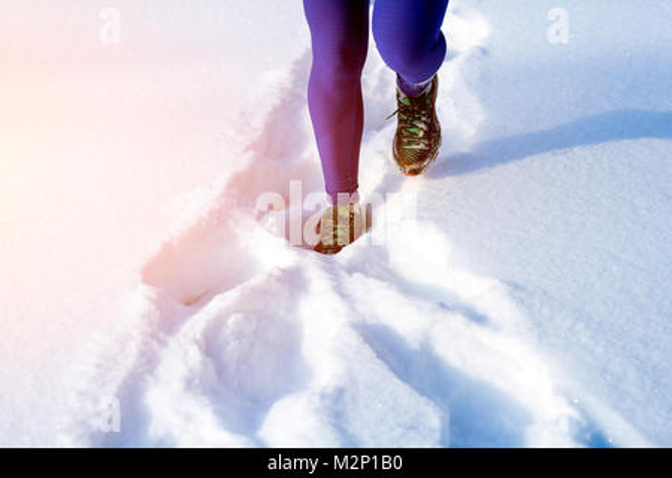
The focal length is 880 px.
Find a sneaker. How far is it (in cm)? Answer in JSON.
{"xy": [417, 130], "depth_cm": 187.2}
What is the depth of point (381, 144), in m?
2.011
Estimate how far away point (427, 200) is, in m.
1.802
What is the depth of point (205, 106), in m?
2.089
